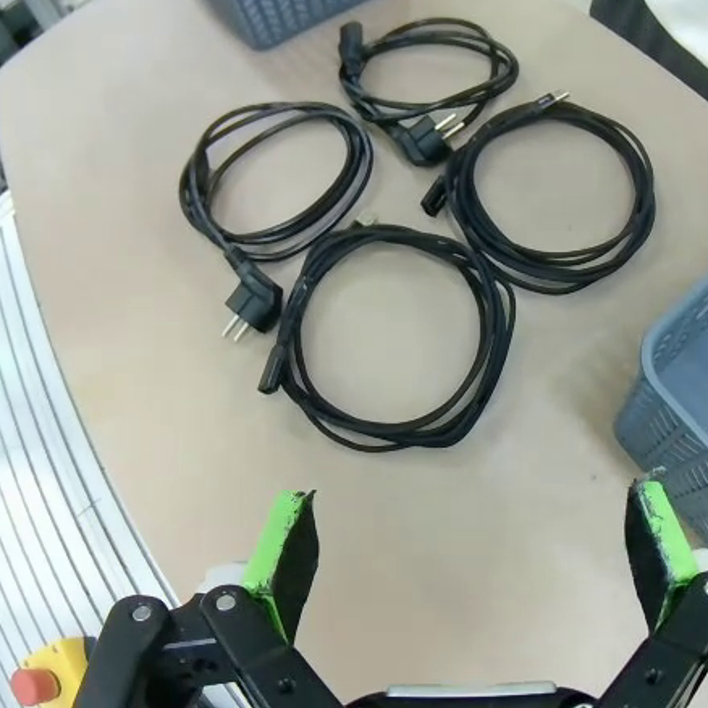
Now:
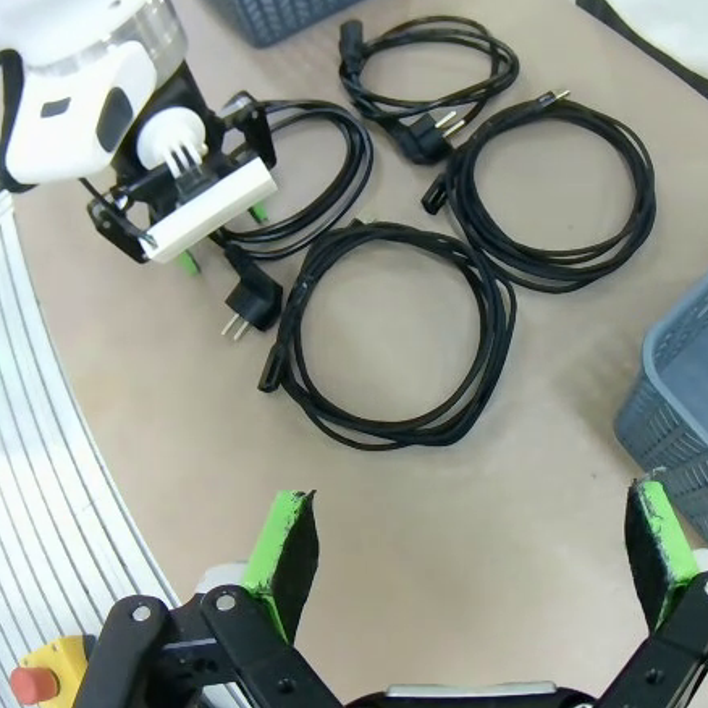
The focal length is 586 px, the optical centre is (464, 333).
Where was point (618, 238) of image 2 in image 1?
[617, 239]
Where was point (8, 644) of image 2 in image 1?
[9, 645]
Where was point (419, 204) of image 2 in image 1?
[419, 206]
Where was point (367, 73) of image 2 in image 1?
[367, 75]
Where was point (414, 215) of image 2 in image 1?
[414, 217]
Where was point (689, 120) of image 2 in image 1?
[688, 121]
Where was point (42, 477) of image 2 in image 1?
[43, 479]
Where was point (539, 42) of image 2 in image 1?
[538, 44]
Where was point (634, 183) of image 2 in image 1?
[634, 185]
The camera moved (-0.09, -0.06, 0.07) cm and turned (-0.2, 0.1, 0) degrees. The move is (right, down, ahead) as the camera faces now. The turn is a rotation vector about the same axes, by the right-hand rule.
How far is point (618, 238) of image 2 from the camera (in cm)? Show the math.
Match in image 1: (617, 239)
Lens distortion: small
Corrected for the turn = (617, 239) rotated by (0.2, -0.1, 0) degrees = (616, 237)
Disparity in x = 616 - 618 = -2 px, too small to triangulate
Estimated depth: about 41.6 cm
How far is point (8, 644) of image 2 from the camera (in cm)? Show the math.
Match in image 1: (9, 645)
Lens distortion: too large to triangulate
Estimated depth: about 43.0 cm
